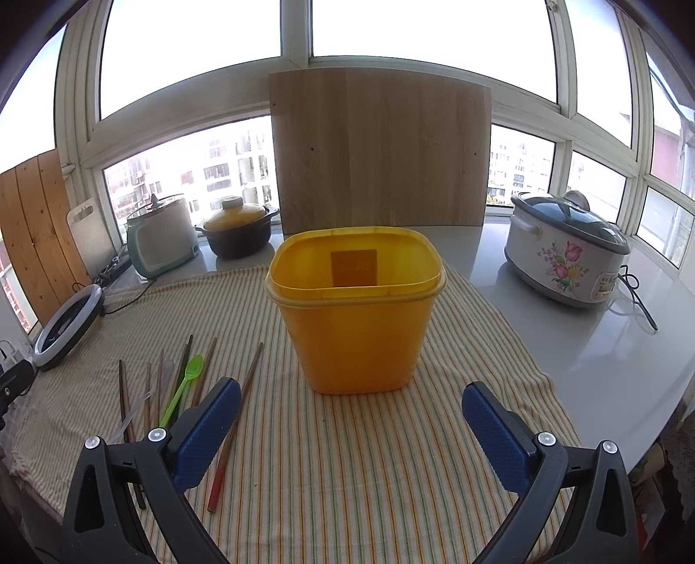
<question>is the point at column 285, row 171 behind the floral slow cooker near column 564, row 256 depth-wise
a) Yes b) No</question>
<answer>a)</answer>
